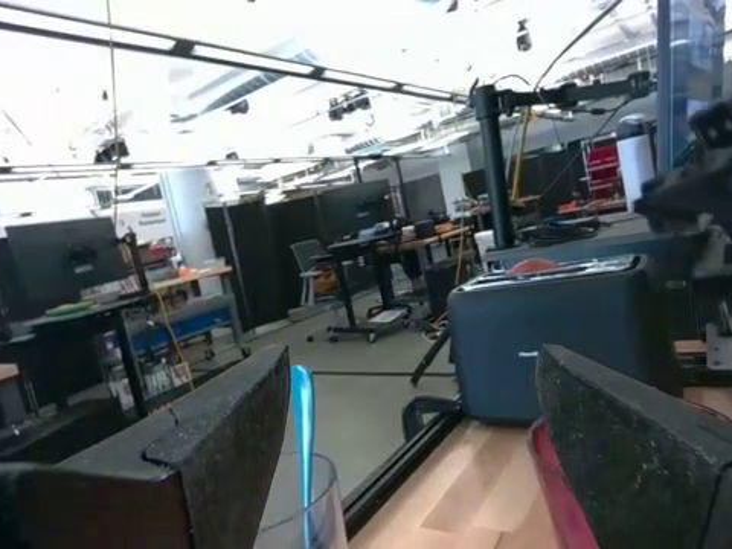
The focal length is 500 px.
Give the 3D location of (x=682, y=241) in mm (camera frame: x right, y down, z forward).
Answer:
(599, -62, 924)

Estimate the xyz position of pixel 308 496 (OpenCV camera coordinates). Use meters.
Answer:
(-0.034, 0.133, 0.295)

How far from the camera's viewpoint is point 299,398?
1.001 feet

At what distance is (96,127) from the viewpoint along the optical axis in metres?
5.045

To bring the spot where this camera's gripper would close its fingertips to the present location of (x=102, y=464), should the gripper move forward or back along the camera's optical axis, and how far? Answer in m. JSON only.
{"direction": "back", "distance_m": 0.051}

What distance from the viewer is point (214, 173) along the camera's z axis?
5579mm

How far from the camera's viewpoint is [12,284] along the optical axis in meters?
2.690

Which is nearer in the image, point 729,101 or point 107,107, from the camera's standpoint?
point 729,101

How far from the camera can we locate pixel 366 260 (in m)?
4.921

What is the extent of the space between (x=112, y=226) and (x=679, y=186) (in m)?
3.211

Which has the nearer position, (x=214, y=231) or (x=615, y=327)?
(x=615, y=327)

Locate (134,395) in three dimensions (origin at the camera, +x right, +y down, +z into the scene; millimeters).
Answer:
(-1564, 821, 3334)

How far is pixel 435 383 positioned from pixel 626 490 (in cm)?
320.9

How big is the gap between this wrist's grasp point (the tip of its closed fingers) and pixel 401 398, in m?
3.036

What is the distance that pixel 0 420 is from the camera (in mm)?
2340

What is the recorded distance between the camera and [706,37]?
0.962 metres

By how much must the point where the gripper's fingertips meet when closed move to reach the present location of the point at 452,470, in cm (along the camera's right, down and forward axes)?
(8.1, 19.0, 41.7)

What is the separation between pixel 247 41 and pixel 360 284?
98.13 inches

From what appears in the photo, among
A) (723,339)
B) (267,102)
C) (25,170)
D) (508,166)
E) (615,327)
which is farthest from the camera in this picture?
(267,102)

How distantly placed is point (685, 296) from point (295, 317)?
486.6 centimetres

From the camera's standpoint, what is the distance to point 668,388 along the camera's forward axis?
505 mm

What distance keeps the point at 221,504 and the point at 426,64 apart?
5691 millimetres

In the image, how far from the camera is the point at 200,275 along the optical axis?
14.614 feet

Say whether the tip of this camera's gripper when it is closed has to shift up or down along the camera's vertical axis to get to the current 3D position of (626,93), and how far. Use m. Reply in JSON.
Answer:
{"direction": "up", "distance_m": 0.447}

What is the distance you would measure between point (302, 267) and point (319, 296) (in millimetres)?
388

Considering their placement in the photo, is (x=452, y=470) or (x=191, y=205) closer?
(x=452, y=470)

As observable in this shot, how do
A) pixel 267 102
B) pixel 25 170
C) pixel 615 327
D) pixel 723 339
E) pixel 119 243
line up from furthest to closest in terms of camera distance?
pixel 267 102 > pixel 25 170 > pixel 119 243 > pixel 723 339 > pixel 615 327
